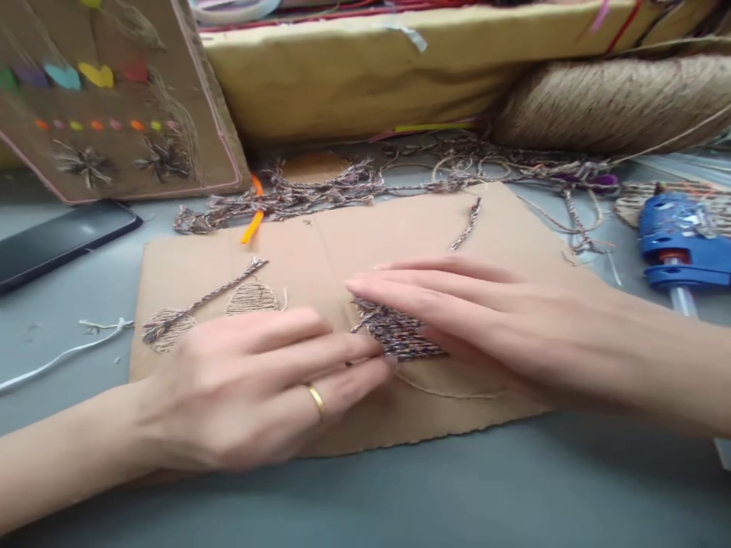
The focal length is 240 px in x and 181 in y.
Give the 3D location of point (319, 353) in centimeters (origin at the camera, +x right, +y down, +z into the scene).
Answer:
(-1.8, 4.2, 9.2)

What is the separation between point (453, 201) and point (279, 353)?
0.22 m

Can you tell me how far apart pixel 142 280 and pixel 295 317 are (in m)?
0.17

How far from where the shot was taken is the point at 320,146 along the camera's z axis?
29.9 cm

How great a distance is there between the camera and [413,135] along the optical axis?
0.29 metres

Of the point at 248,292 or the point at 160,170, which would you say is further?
the point at 160,170

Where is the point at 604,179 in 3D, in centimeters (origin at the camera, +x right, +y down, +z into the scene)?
(21.1, -11.3, 24.8)

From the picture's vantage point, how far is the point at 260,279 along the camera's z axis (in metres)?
0.17

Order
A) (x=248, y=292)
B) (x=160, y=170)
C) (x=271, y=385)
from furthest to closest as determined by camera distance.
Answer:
(x=160, y=170) → (x=248, y=292) → (x=271, y=385)

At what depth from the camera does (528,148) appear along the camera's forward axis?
0.27 m

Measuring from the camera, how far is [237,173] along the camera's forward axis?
22.5 cm

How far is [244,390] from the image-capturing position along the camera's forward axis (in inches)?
2.96

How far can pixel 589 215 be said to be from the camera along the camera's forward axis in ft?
0.80

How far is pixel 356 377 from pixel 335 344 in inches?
0.82

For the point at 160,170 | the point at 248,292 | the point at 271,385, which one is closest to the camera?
the point at 271,385

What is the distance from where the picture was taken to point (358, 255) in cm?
19.3

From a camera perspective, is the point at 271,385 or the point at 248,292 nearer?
the point at 271,385

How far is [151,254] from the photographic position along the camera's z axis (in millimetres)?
182

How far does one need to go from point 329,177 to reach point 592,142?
241mm

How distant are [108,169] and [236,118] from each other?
0.465 feet

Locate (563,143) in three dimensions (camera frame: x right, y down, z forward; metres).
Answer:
(0.182, -0.162, 0.253)

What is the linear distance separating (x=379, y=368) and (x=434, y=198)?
19.8 centimetres
